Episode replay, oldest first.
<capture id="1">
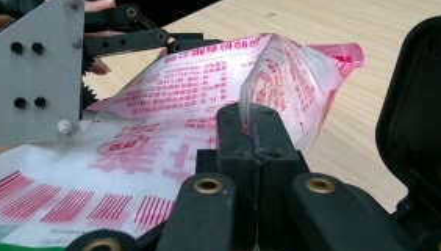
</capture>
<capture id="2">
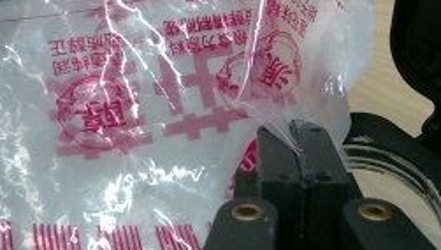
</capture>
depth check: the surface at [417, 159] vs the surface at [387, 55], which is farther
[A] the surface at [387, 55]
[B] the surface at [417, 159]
A
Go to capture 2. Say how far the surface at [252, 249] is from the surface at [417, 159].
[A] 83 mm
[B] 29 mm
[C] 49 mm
A
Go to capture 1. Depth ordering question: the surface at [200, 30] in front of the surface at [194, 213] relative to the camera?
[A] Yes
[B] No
B
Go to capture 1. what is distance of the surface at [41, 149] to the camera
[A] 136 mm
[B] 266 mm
A
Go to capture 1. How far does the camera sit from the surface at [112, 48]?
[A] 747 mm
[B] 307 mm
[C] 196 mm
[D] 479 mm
C
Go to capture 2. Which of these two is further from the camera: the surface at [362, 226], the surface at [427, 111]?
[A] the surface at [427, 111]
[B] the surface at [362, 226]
A
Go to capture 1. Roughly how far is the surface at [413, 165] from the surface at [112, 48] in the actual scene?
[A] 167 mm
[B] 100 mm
A
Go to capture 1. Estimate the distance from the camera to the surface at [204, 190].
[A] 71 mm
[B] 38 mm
A
